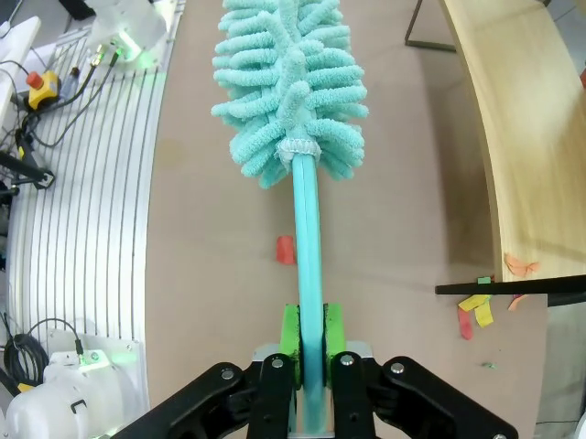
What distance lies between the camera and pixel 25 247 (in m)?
0.589

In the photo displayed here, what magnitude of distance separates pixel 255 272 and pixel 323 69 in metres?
0.292

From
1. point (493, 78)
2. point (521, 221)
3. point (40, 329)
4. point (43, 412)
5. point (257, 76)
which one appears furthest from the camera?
point (40, 329)

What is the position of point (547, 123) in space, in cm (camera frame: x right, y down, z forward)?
(27.8, -11.2, 26.9)

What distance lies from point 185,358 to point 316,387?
13.41 inches

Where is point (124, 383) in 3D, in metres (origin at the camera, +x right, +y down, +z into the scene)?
(-0.308, 0.288, 0.505)

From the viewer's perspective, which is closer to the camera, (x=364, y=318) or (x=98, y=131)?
(x=364, y=318)

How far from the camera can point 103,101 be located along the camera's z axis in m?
0.640

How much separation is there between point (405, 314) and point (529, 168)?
23.7cm

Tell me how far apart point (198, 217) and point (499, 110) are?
0.390 m

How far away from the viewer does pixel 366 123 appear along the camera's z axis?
1.466 ft

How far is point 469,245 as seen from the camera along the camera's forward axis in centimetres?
41.1

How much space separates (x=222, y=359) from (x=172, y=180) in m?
0.258

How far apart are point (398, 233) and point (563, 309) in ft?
4.428

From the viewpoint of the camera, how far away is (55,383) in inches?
15.24

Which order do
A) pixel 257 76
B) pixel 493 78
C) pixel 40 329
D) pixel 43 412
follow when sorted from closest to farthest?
pixel 257 76
pixel 493 78
pixel 43 412
pixel 40 329

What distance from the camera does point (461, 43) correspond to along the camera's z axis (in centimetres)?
28.9

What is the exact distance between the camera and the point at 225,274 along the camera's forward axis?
0.422m

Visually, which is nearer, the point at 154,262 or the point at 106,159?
the point at 154,262

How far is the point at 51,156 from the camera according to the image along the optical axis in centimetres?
62.4

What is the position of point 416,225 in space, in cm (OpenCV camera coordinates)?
(16.7, -0.2, 41.9)

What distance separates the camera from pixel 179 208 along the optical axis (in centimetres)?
44.0

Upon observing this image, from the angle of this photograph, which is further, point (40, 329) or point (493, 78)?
point (40, 329)
